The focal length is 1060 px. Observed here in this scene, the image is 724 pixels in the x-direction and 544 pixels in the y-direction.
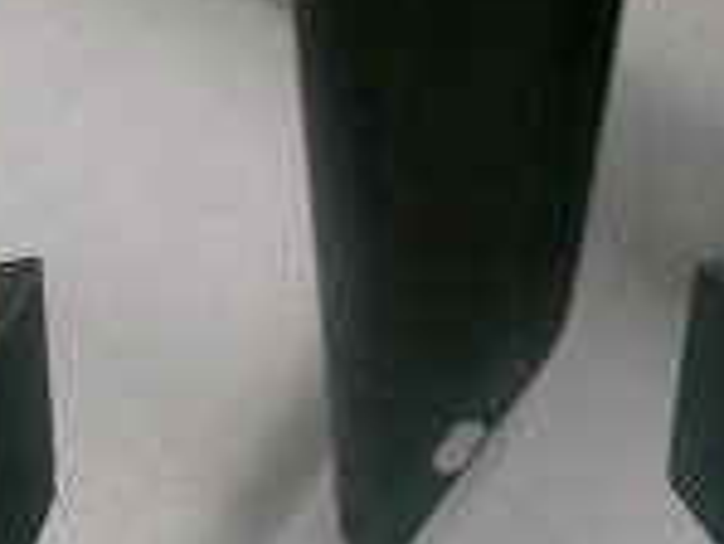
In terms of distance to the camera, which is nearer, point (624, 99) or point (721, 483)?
point (721, 483)

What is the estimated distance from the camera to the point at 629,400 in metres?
0.309

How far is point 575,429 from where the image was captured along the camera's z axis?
0.294 meters

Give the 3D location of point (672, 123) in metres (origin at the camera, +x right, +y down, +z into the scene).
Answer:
(0.110, -0.053, 0.393)

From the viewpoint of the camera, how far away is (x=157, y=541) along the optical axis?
0.745 ft

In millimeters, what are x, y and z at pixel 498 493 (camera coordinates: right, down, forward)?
(34, 57, 272)

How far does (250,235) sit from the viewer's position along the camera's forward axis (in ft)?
0.940

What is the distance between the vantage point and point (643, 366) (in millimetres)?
319

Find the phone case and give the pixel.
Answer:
[459, 153]

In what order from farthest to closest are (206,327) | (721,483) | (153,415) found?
1. (206,327)
2. (153,415)
3. (721,483)

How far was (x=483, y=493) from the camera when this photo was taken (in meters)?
0.270

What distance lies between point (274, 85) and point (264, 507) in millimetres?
138

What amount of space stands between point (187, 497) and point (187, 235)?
74 mm

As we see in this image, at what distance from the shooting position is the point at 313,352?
273 mm

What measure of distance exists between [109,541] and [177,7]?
17.4cm

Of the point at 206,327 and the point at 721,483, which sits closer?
the point at 721,483

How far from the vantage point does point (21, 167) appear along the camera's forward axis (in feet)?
0.882

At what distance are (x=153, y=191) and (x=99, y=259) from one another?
2.9cm
